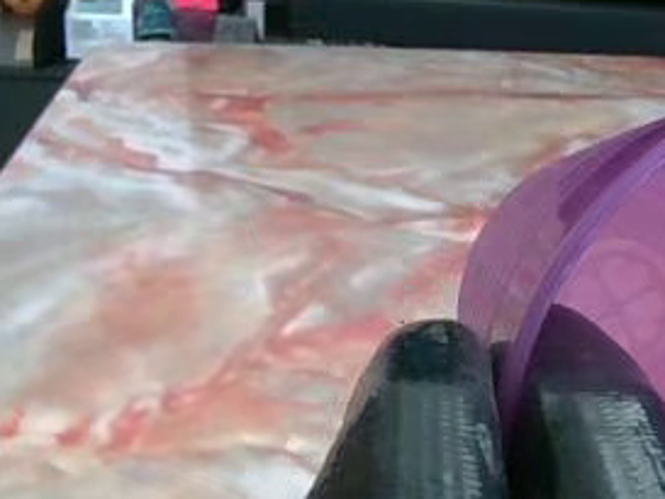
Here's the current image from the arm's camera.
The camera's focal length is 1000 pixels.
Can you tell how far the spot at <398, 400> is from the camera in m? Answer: 0.073 m.
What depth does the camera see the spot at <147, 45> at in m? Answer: 0.892 m.
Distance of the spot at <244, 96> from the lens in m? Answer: 0.760 m.
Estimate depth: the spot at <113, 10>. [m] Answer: 1.398 m.
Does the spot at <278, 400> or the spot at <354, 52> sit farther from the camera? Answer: The spot at <354, 52>.
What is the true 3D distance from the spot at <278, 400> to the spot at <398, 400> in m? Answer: 0.316 m.
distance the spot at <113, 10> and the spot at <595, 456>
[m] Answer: 1.410 m.
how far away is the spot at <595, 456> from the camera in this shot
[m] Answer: 0.066 m.
